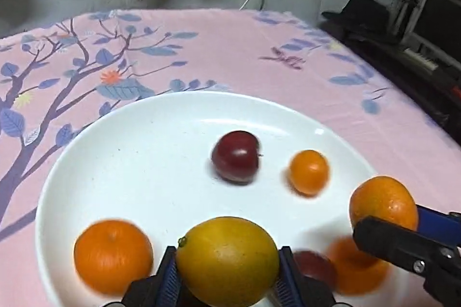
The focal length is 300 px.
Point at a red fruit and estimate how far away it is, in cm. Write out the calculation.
Position in the image: (235, 153)
Endpoints: (234, 181), (235, 130)
Apparent span = sqrt((235 - 234)^2 + (181 - 130)^2) = 51 px
Physical span ≈ 3.9 cm
Distance from the camera = focal length * physical span / apparent span = 300 * 3.9 / 51 = 22.9 cm
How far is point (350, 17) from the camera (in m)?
0.980
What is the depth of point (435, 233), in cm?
14.2
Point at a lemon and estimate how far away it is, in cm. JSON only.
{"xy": [227, 259], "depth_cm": 10.0}
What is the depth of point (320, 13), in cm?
110.2
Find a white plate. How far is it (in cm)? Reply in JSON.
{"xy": [138, 166], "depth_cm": 23.1}
